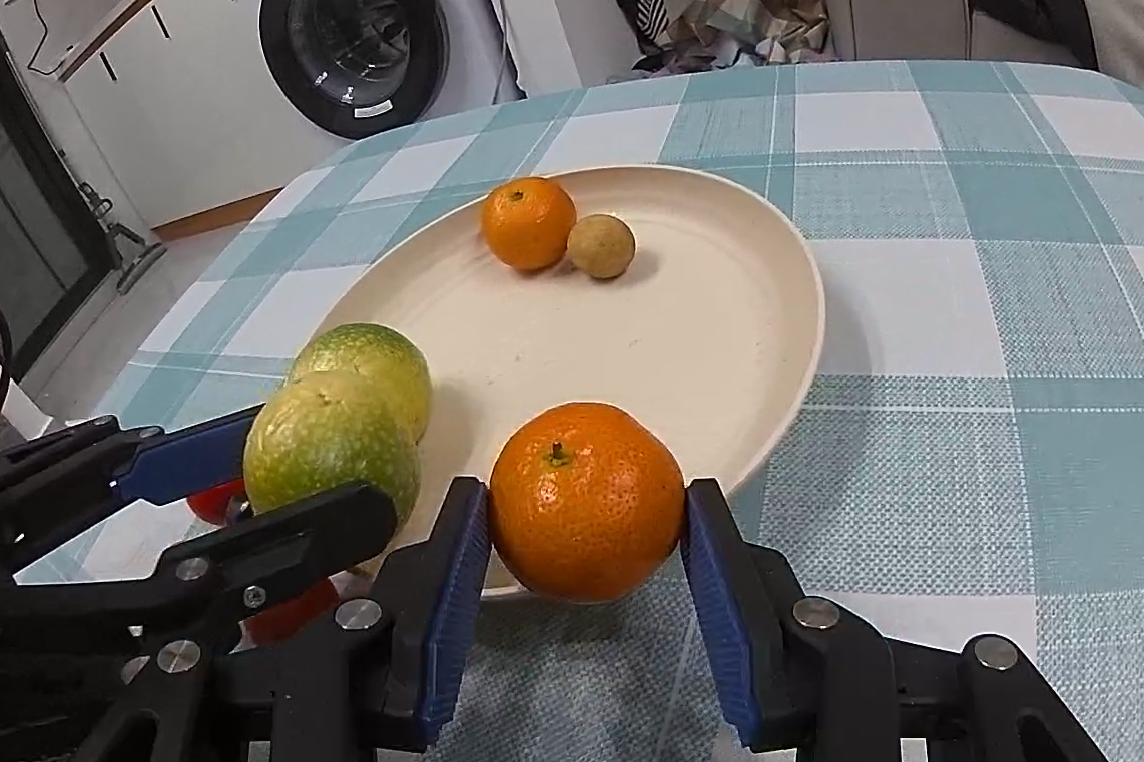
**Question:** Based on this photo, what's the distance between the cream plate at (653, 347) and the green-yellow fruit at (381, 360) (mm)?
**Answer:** 92 mm

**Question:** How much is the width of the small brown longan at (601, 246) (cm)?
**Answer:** 2.7 cm

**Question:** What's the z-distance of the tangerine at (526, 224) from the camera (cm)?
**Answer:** 24.5 cm

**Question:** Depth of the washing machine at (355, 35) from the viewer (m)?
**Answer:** 1.303 m

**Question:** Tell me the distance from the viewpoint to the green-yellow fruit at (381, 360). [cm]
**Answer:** 18.9 cm

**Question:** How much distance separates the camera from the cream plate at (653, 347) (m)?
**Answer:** 0.212 m

